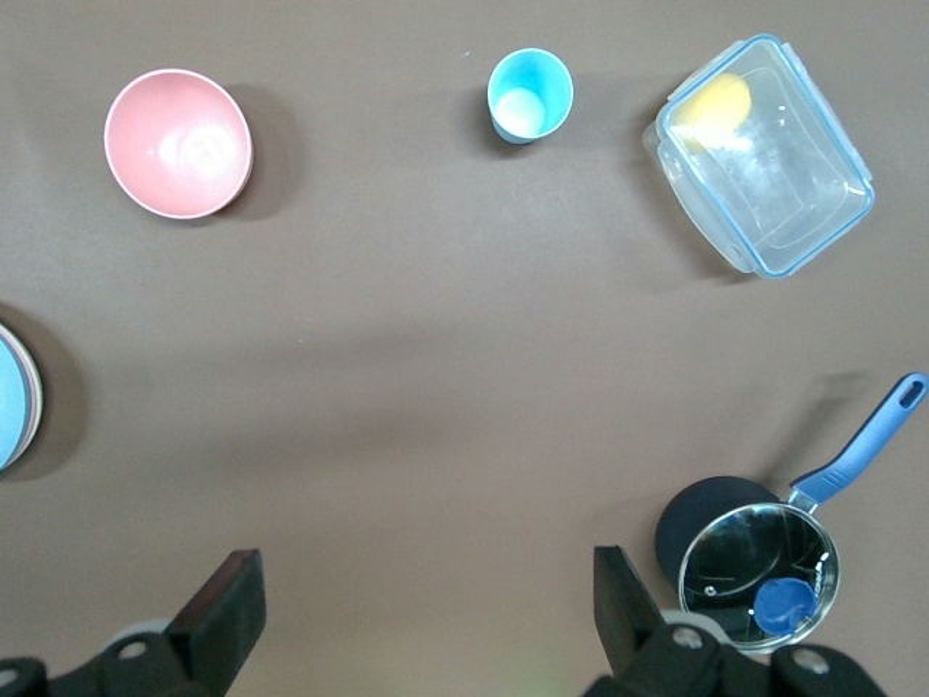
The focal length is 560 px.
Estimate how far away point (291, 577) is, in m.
0.657
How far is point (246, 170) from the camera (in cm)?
55.5
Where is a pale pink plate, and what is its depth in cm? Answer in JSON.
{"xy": [176, 134], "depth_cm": 56.5}
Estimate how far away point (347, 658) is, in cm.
67.4
